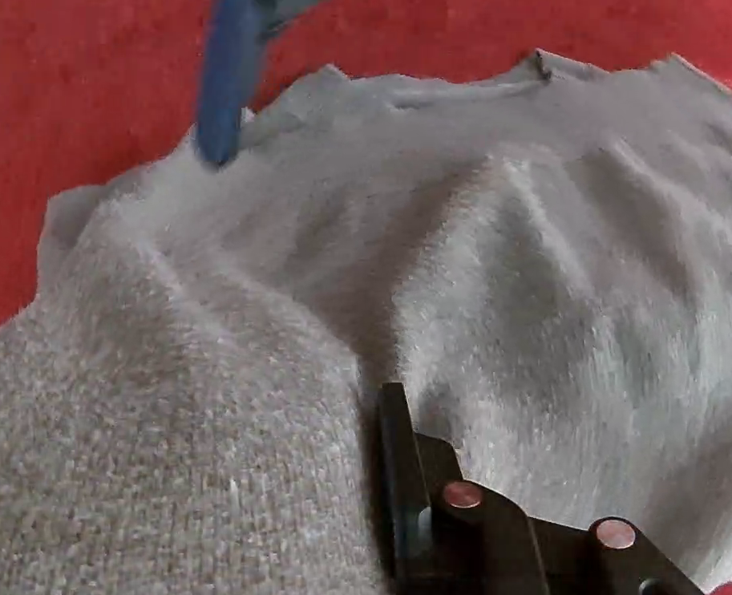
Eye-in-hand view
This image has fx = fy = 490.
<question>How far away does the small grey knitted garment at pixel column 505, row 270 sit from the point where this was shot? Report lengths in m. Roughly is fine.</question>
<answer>It's 0.16 metres away.</answer>
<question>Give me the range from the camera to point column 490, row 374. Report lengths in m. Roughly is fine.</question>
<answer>Maybe 0.14 metres.</answer>
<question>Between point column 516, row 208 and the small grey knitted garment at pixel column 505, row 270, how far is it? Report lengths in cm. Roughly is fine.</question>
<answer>Roughly 3 centimetres.</answer>
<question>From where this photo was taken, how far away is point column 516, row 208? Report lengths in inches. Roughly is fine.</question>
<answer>Close to 7 inches.</answer>
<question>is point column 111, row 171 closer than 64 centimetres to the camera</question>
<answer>yep</answer>
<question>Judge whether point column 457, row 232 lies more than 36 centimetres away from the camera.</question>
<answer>nope</answer>
